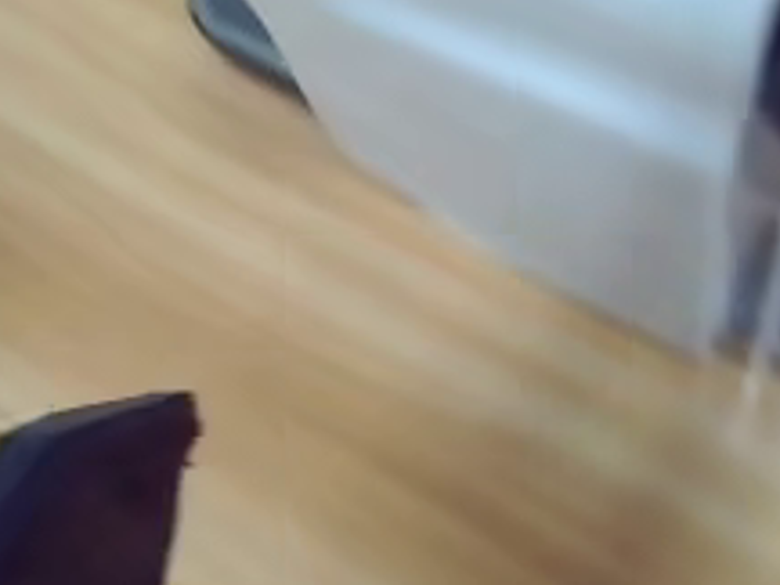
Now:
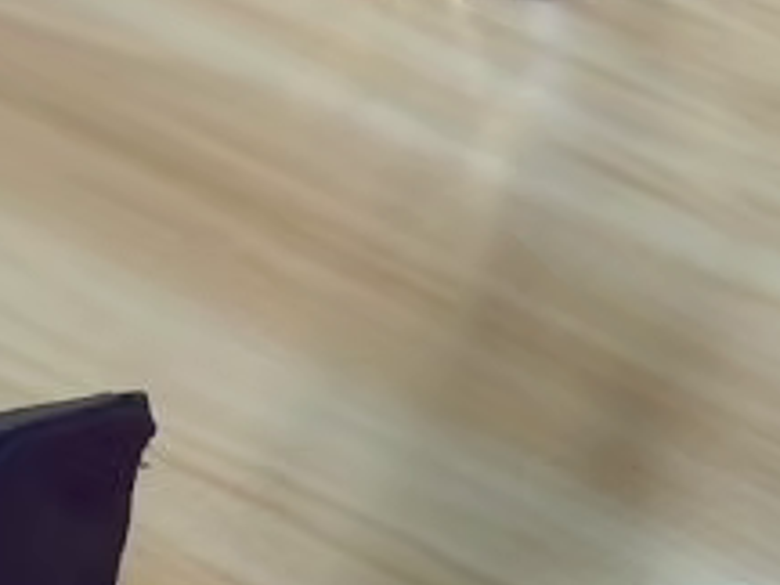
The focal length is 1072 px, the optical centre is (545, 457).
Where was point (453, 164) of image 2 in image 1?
[749, 550]
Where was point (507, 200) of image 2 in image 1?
out of view
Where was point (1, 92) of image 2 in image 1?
[338, 440]
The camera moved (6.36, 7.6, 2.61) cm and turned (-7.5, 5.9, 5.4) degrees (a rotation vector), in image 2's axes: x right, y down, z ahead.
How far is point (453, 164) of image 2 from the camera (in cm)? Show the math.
Match in image 1: (749, 550)
Lens distortion: small
Corrected for the turn = (749, 550) rotated by (7.5, -5.9, -5.4) degrees = (637, 395)
Parallax in y = 395 - 164 = 231 px
Pixels from centre = 395 - 457 = -62 px
Depth = (focal length * move down - pixels from centre * move ahead) / parallax = (1072 * 7.6 - (-62) * 2.61) / 231 = (8147.2 - (-161.82)) / 231 = 8309.02 / 231 = 36.0 cm
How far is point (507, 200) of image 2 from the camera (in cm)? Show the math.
Match in image 1: out of view, so can't triangulate
Depth by eye ~ 35.6 cm
